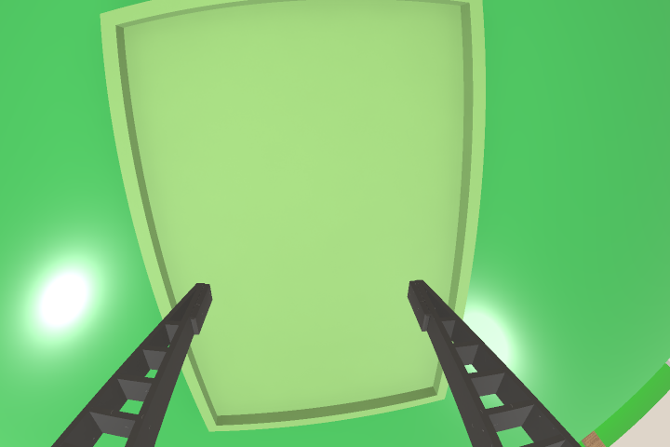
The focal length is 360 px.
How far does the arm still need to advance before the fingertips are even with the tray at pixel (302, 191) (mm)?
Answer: 75 mm
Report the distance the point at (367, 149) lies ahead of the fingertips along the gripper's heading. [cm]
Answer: 7.8 cm
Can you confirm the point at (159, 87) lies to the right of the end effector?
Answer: No
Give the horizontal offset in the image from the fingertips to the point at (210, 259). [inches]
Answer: 2.1 in to the left
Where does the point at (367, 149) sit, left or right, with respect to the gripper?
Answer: Right
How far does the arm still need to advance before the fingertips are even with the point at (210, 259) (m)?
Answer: 0.071 m
